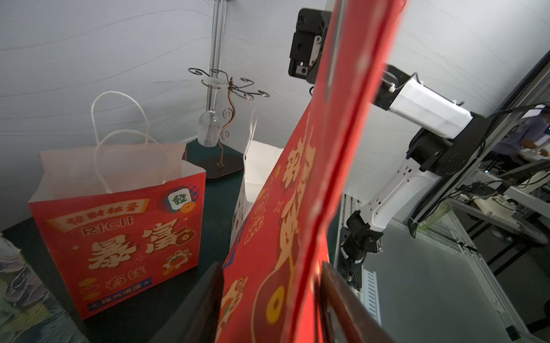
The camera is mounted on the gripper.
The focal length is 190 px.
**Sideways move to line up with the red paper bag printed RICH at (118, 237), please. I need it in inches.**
9.6 inches to the left, approximately.

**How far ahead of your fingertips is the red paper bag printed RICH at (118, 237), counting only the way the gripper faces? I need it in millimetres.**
162 millimetres along the approach axis.

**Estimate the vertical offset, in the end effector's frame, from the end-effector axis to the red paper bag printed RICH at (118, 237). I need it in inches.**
Shift 5.7 inches down.

